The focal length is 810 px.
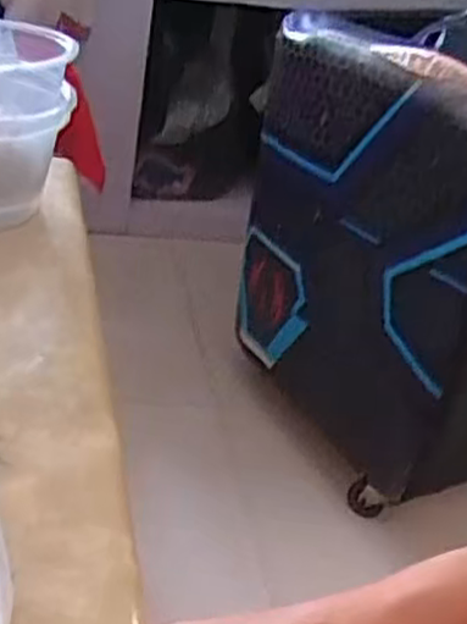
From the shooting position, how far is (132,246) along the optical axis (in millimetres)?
2160

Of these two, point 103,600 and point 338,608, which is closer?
point 338,608

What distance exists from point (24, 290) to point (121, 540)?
0.347 m

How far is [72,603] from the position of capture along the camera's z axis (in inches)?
17.46

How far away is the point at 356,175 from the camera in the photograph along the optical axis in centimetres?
126.8

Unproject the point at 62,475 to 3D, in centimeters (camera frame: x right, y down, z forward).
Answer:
(-11.8, 11.2, 54.2)

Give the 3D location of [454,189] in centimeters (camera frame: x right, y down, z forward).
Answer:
(27.5, -14.6, 114.5)

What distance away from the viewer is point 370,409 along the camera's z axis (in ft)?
4.888

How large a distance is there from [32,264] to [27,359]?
17.1cm

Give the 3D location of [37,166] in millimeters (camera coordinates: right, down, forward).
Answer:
(-204, -147, 855)

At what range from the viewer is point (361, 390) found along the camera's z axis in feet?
4.826

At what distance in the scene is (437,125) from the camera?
112.0cm

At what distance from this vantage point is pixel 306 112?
4.320ft

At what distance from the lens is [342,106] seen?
4.103 ft

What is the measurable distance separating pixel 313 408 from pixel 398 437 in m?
0.162

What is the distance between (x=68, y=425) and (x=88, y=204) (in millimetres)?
1558

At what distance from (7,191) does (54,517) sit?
0.444 m

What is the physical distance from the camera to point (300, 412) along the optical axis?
4.936ft

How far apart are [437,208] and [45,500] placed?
0.804 meters
